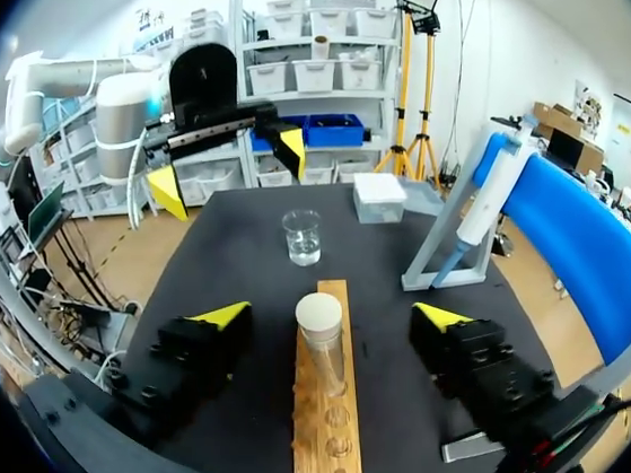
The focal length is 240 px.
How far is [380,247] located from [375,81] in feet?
4.94

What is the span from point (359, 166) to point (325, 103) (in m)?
0.69

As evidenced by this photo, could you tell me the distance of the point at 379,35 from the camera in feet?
3.90

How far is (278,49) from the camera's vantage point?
1.55 m

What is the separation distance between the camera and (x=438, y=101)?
1.85m

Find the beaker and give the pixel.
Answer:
(301, 236)

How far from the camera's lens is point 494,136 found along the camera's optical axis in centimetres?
19.8

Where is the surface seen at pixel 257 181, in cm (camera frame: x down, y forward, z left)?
(-45.8, 192.6, 48.8)

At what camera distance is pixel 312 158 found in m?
2.02

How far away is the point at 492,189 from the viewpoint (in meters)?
0.17

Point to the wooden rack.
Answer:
(334, 455)

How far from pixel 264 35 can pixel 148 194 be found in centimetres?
182.5

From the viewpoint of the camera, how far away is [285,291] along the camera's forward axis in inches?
15.44

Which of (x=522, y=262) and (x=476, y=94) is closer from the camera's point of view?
(x=522, y=262)

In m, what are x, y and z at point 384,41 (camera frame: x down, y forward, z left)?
(-1.355, 1.192, -0.454)

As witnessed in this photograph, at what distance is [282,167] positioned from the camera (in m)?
2.02

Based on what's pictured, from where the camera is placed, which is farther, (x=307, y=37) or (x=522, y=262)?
(x=522, y=262)

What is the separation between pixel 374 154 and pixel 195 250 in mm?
2031

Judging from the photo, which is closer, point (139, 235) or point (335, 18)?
point (335, 18)

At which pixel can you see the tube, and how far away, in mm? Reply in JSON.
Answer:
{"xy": [322, 355], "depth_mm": 118}
